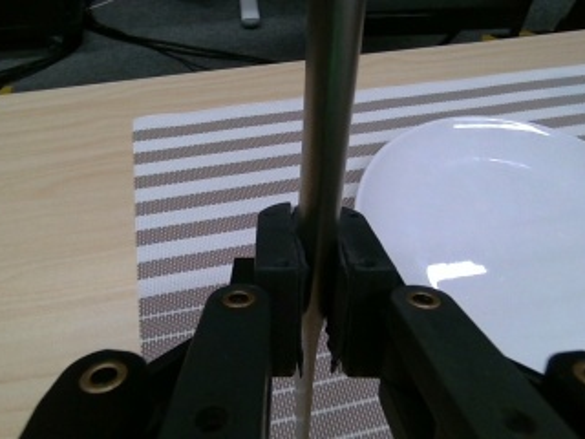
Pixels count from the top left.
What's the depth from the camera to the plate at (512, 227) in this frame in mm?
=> 249
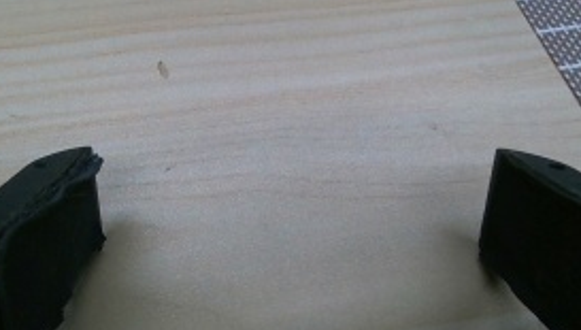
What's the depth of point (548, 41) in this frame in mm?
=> 130
